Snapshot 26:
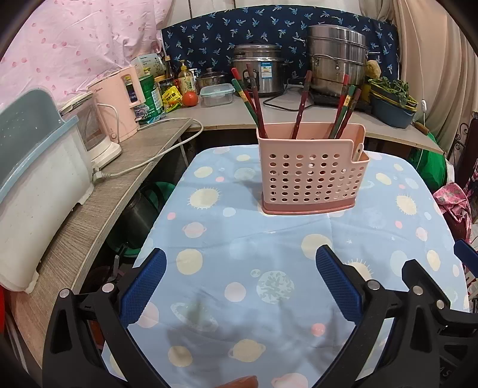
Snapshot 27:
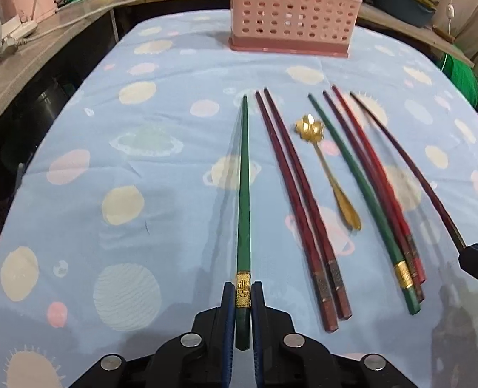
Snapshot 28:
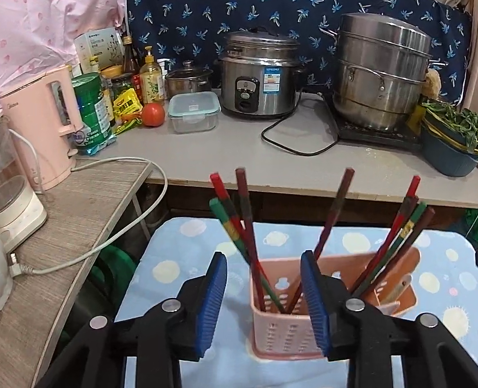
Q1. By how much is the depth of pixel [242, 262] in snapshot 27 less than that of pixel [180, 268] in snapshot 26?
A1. 13.1cm

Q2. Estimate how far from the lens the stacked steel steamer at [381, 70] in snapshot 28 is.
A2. 50.0cm

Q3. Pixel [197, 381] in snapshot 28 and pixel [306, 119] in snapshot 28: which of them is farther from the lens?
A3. pixel [306, 119] in snapshot 28

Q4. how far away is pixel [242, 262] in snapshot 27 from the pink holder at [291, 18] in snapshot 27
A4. 33.2cm

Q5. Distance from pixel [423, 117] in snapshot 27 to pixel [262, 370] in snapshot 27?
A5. 35.6cm

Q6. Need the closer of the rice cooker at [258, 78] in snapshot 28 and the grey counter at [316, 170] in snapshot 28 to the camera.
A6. the grey counter

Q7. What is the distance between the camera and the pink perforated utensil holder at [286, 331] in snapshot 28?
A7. 21.0cm

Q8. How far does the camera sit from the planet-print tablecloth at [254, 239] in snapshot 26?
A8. 29.1cm

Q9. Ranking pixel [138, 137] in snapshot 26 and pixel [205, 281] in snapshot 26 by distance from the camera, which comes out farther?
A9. pixel [138, 137] in snapshot 26

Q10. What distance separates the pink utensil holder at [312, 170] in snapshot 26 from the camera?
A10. 25.3cm

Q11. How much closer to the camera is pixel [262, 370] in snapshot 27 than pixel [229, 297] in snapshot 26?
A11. 16.4cm

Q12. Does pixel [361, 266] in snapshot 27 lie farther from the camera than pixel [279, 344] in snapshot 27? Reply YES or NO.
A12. YES

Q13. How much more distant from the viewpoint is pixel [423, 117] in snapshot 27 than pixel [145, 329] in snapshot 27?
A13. 13.8cm

